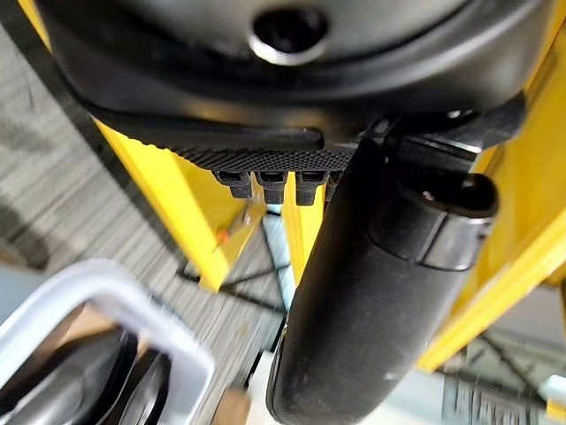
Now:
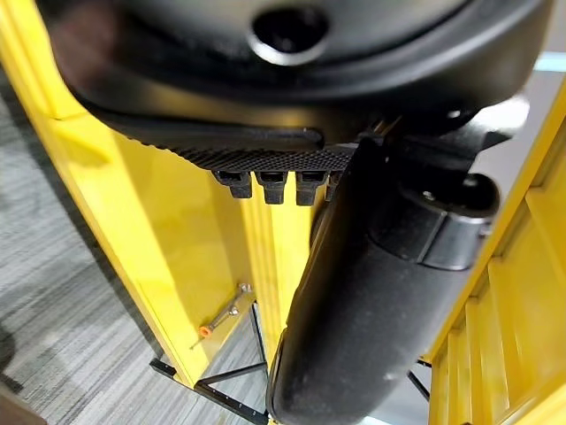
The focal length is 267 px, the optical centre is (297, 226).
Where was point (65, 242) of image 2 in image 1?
[68, 143]
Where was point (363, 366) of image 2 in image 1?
on the gripper
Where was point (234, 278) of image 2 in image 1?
hidden
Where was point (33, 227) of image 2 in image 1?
[34, 126]
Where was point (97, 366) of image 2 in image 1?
[129, 271]
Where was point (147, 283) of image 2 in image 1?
[162, 181]
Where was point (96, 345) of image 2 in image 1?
[124, 252]
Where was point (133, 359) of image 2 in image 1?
[161, 266]
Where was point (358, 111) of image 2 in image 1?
on the gripper
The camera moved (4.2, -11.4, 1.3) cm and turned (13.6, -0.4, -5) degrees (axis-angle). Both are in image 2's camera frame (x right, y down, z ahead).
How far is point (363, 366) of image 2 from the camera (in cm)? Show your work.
In image 1: it moves with the camera, so can't triangulate
Depth ≈ 7.3 cm
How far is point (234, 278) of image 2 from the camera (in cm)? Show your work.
In image 1: hidden, so can't triangulate
Depth ≈ 93.8 cm
